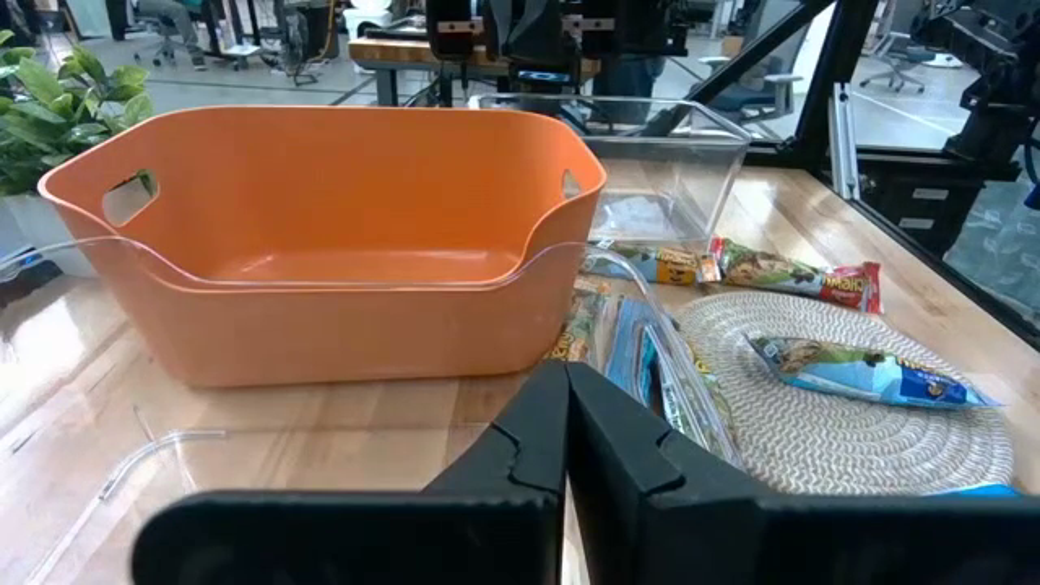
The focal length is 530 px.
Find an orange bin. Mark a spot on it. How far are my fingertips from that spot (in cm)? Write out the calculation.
Where the fingertips would meet: at (573, 390), depth ≈ 11.0 cm
Orange bin: at (330, 254), depth ≈ 43.9 cm
Forward = object depth - fingertip depth = 43.9 - 11.0 = 32.9 cm
Right of the fingertips ≈ -17.2 cm
Down from the fingertips ≈ -5.6 cm
Straight-line distance = √(forward² + right² + down²) = √(32.9² + (-17.2)² + (-5.6)²) = 37.5 cm
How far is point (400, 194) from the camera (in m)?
0.431
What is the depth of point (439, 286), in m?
0.270
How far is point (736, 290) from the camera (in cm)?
41.5
